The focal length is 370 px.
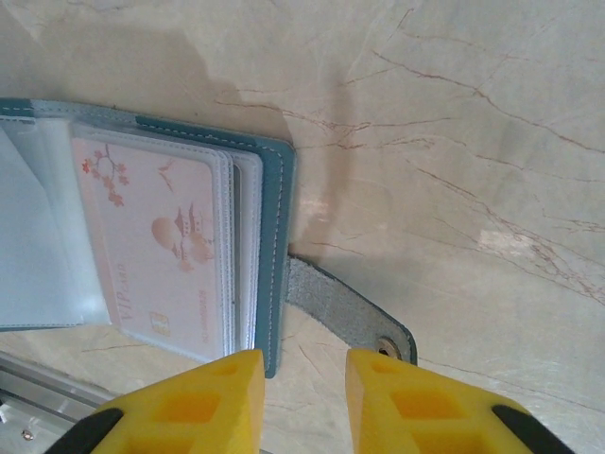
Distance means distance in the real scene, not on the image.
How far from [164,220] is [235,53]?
5.9 centimetres

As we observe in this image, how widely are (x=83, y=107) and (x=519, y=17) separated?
0.136 meters

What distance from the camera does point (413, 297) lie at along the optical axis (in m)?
0.125

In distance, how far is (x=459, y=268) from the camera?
115 mm

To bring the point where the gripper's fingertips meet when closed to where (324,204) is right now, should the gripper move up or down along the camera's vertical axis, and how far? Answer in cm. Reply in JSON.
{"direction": "up", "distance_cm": 4.3}

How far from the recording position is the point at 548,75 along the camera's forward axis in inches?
3.39

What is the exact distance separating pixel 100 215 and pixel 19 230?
39 mm

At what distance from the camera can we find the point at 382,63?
97mm

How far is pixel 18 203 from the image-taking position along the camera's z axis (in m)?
0.141

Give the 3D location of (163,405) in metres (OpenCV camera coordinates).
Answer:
(-0.024, 0.032, 0.067)

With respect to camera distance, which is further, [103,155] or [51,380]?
[51,380]

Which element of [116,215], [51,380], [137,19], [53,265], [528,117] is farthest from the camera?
[51,380]

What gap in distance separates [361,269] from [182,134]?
0.244ft

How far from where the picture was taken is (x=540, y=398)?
0.126 metres

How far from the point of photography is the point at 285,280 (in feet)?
0.441

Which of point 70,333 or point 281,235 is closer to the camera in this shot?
point 281,235

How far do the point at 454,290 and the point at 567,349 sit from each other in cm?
3.8

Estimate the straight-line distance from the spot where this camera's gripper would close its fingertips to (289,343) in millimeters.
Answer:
62

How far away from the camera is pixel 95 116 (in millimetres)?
129

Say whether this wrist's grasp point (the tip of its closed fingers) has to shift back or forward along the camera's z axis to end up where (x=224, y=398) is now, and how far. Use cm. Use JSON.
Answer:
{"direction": "back", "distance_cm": 2.6}

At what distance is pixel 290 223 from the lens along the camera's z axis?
0.418 feet

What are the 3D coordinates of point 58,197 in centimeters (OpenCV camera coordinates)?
(-9.2, -1.2, 14.2)

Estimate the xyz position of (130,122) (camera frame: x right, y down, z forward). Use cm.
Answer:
(-5.7, -3.6, 12.7)

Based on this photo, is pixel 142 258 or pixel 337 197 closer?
pixel 337 197

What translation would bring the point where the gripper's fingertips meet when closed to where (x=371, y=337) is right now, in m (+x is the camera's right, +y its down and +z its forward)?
(0.021, -0.001, 0.022)

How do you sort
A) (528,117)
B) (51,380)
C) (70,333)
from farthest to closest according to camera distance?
(51,380) > (70,333) > (528,117)
